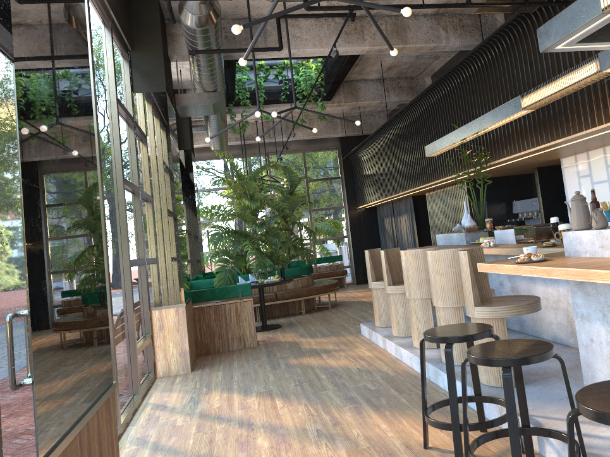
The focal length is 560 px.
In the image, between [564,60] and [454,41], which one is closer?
[564,60]

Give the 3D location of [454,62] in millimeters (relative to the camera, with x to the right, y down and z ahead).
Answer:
(2784, -3110, 10127)

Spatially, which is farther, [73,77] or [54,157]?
[73,77]

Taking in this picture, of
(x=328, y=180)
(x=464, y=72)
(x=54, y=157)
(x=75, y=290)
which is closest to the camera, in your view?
(x=54, y=157)

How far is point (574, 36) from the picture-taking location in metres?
3.01

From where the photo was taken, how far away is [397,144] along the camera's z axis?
436 inches

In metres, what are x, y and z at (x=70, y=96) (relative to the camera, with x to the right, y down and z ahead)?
(-0.98, -0.56, 2.42)

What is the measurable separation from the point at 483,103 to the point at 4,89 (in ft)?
20.8

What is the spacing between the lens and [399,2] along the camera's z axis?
7.44m

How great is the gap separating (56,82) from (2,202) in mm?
668

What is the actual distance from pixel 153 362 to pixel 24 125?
5.16 m

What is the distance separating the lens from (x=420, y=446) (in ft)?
11.4

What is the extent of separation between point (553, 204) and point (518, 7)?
3.90 metres

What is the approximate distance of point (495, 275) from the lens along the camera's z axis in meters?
6.07

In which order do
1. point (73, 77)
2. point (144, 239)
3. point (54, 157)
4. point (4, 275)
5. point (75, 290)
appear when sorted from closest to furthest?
point (4, 275) → point (54, 157) → point (75, 290) → point (73, 77) → point (144, 239)

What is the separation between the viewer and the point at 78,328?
2274 millimetres

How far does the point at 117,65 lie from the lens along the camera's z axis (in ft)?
20.5

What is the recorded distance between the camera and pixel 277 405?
4.84 m

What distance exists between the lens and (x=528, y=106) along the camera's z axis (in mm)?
4960

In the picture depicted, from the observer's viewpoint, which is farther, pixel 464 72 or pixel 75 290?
pixel 464 72

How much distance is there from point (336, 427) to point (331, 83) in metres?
6.95

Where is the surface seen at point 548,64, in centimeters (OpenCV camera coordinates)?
(255, -173, 558)

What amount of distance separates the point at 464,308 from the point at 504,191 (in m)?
3.05
